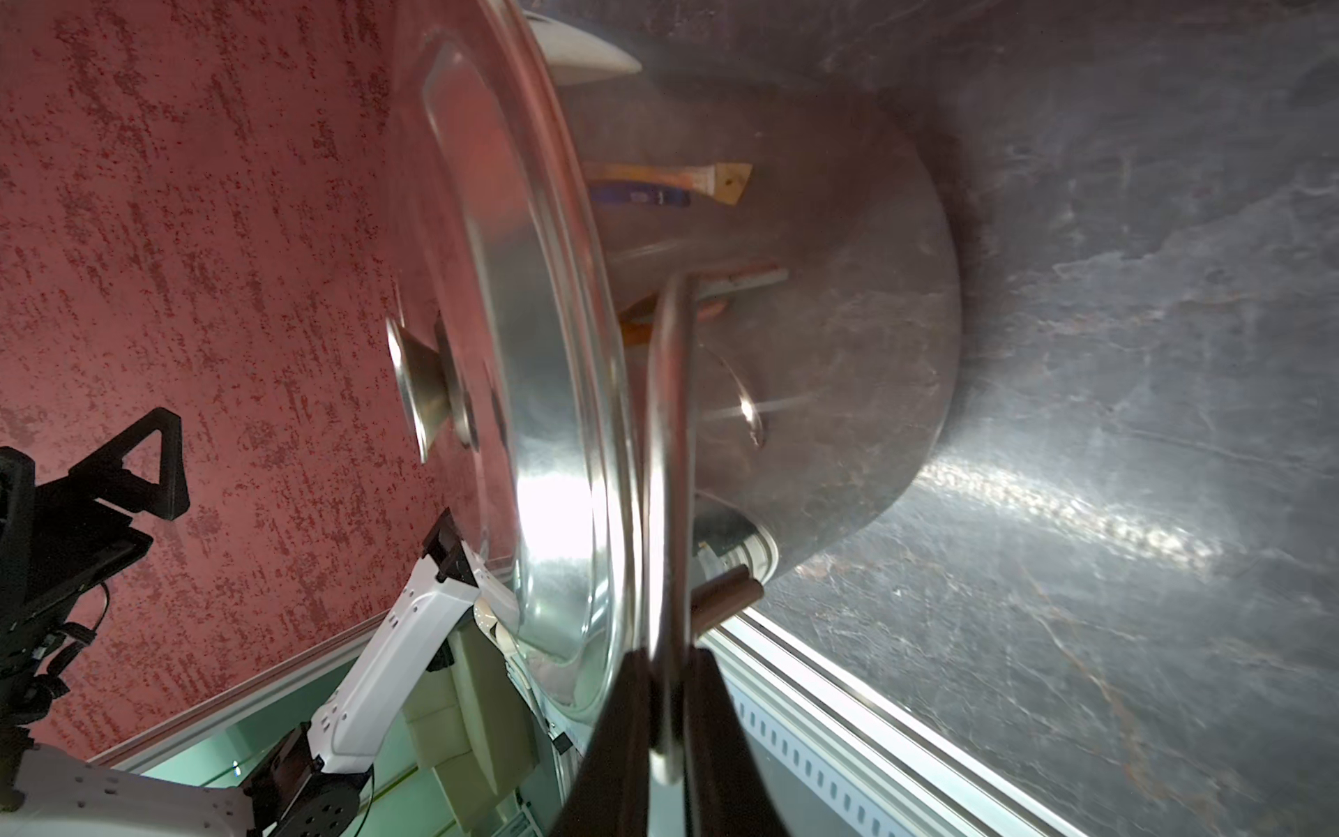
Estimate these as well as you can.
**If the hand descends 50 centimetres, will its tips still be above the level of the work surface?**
Nope

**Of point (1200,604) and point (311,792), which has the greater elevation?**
point (311,792)

